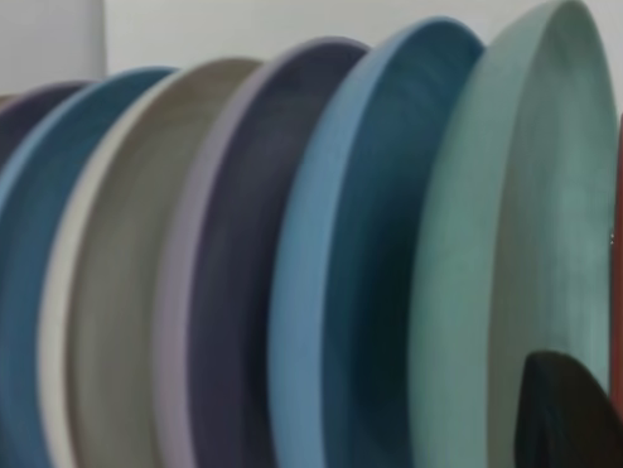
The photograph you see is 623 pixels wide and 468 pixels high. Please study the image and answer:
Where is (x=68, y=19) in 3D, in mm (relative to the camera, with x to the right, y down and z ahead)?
(-148, -131, 475)

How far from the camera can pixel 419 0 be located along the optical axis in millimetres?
377

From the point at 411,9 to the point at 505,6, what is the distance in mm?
46

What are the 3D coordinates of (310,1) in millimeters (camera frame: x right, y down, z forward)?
(0, -121, 403)

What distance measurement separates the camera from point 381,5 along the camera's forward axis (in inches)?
15.19

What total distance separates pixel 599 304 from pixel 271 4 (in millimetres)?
227

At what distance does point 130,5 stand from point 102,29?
23 millimetres

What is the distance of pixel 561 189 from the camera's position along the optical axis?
1.007 feet

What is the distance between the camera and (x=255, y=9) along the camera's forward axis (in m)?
0.418

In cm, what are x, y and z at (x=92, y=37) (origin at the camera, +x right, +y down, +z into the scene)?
(-13.1, -11.8, 46.7)

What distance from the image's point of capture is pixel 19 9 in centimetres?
48.8

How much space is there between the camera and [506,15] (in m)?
0.358

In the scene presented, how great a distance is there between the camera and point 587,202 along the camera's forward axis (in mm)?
310

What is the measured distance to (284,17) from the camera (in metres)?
0.410

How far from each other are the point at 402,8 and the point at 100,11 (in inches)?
7.53

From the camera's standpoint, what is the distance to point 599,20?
339 mm
